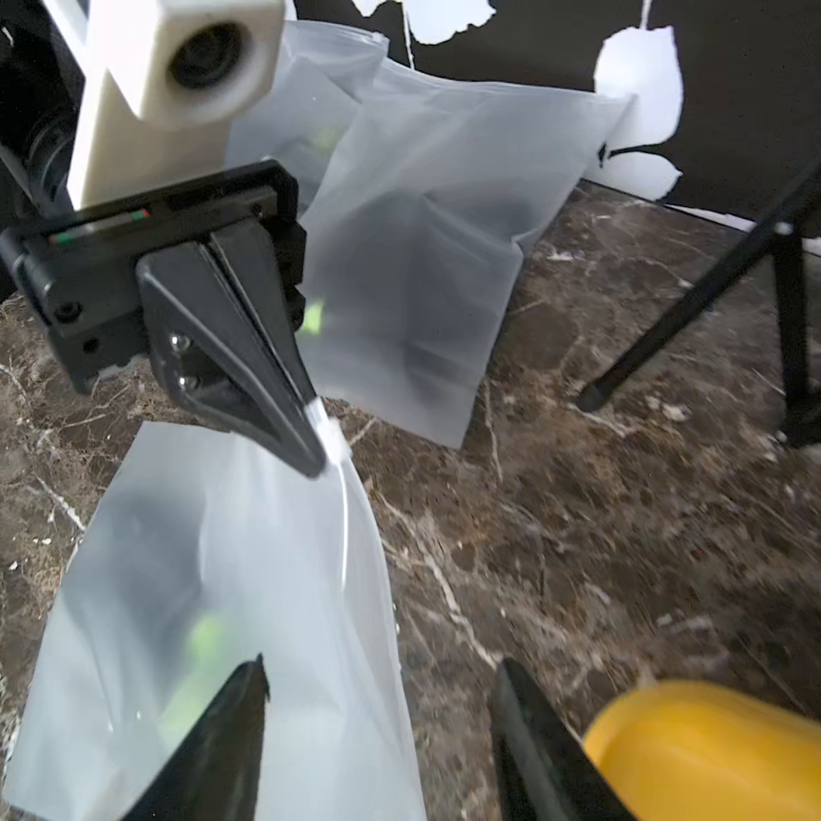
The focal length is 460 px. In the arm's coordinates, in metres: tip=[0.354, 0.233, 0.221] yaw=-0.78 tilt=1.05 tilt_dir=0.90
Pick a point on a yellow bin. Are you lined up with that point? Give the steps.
Yellow bin: at (711, 776)
Going straight down, the gripper lands at: (438, 721)
Offset right in the image ≈ 0.129 m
Offset up in the image ≈ -0.022 m
Image right, in the arm's axes = (cos(yaw), sin(yaw)) = (cos(-0.78), sin(-0.78)) = (0.711, -0.703)
Image up, in the arm's axes = (-sin(yaw), cos(yaw)) = (0.703, 0.711)
Move = offset right · image right + offset up · image up = 0.129 · (0.711, -0.703) + (-0.022) · (0.703, 0.711) = (0.076, -0.106) m
Goal = tip + move = (0.354, 0.233) + (0.076, -0.106) = (0.430, 0.127) m
Distance to move = √(0.076² + (-0.106)²) = 0.130 m
Lined up (within 0.02 m)? 0.130 ≥ 0.02, so no
